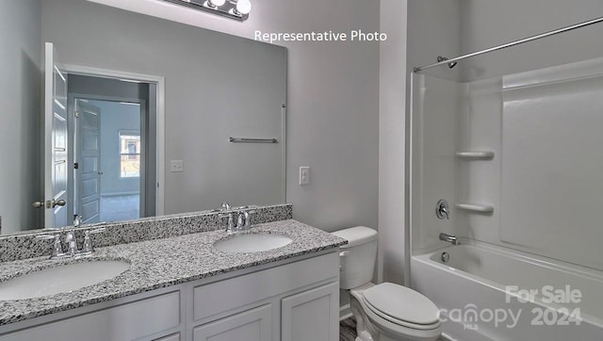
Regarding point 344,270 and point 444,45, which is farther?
point 444,45

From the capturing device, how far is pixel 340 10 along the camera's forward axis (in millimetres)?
2090

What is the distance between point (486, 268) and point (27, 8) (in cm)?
317

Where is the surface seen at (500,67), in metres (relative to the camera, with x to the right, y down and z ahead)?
(1.58, -0.82, 2.26)

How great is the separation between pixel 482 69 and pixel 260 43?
72.8 inches

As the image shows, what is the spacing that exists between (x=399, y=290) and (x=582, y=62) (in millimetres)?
1887

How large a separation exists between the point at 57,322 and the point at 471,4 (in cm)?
325

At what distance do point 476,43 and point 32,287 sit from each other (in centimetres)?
318

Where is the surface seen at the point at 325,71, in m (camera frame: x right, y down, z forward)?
(0.17, -0.71, 2.03)

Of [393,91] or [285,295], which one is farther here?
[393,91]

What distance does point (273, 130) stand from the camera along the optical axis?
1816mm

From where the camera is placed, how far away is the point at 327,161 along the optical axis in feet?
6.81

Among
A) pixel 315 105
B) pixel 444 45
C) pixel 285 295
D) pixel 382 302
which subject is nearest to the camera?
pixel 285 295

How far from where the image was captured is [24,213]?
1186mm

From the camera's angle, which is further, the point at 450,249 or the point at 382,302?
the point at 450,249

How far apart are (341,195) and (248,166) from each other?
2.56 ft

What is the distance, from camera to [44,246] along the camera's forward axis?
1.18 m

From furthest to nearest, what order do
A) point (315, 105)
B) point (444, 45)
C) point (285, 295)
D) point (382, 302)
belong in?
1. point (444, 45)
2. point (315, 105)
3. point (382, 302)
4. point (285, 295)

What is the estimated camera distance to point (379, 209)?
2.35 meters

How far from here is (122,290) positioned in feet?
2.90

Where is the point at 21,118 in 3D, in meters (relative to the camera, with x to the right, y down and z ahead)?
(-1.15, -0.21, 1.17)

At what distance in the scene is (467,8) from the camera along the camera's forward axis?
8.00 ft

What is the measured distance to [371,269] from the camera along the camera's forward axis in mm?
1994
